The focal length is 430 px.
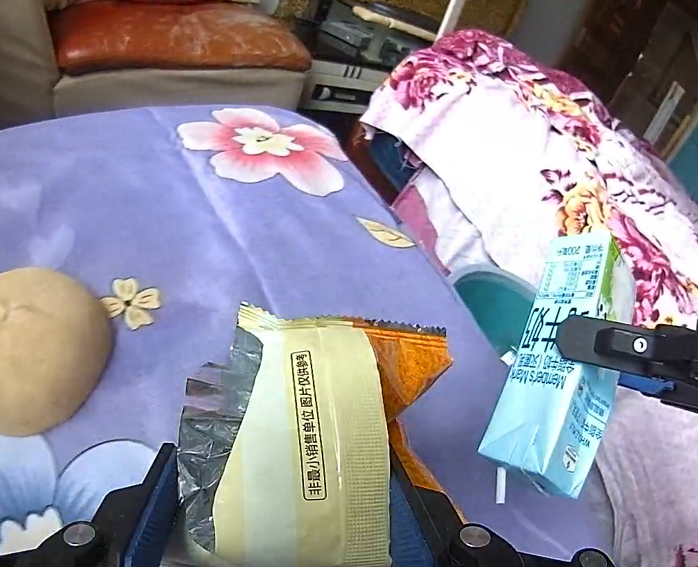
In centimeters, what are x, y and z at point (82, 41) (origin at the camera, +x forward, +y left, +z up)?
(69.6, 54.0, 56.8)

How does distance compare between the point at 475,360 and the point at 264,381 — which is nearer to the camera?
the point at 264,381

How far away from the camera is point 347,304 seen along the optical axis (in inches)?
11.23

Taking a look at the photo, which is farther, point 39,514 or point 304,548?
point 39,514

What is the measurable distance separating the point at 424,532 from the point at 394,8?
71.31 inches

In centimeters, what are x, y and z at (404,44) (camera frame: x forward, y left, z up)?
(145.5, -24.9, 92.4)

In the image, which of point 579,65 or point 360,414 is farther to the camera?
point 579,65

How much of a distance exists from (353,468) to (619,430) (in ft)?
1.812

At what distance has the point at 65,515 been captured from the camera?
13.6 centimetres

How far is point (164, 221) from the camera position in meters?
0.276

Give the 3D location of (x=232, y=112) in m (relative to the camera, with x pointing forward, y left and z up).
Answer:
(0.413, 0.114, 0.183)

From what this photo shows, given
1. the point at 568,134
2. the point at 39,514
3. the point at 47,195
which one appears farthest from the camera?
the point at 568,134

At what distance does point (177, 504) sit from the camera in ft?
0.296

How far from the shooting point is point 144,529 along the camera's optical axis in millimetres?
68

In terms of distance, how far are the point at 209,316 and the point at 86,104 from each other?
84.1 centimetres

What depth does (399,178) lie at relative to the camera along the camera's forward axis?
80.9 cm

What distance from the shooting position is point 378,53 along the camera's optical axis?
142.7 cm

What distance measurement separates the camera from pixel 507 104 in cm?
63.6

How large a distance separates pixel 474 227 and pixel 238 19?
852 mm

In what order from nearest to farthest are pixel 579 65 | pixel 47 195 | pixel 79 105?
1. pixel 47 195
2. pixel 79 105
3. pixel 579 65

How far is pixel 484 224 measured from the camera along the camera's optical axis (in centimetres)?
63.3

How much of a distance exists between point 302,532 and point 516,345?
1.606 ft

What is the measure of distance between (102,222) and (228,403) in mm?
217
